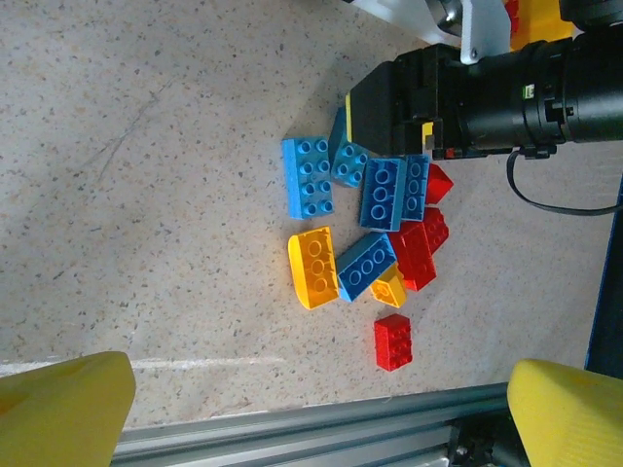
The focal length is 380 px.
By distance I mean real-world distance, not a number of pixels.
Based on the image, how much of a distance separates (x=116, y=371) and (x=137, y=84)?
0.21 m

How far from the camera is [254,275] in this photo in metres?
0.30

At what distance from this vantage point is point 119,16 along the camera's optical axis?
0.23 meters

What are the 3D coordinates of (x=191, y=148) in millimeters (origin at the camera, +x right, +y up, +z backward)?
(-84, 59, -266)

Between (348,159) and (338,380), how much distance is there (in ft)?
0.69

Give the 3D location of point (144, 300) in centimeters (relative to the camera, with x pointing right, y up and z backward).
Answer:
(-11.5, -4.6, -25.9)

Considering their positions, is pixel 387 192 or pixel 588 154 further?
pixel 588 154

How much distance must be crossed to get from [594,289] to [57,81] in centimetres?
82.3

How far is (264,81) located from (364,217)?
0.476 feet

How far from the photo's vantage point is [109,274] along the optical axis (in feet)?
0.81

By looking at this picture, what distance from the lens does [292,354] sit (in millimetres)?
332

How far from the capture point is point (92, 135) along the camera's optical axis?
9.14 inches

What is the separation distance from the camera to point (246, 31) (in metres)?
0.28

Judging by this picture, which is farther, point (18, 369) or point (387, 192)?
point (387, 192)

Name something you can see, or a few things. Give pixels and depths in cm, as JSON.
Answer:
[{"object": "aluminium rail", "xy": [293, 439], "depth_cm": 34.7}]

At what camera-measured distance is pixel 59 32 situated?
0.22 meters

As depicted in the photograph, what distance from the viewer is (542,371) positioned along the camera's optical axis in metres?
0.08

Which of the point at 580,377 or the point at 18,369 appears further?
the point at 18,369
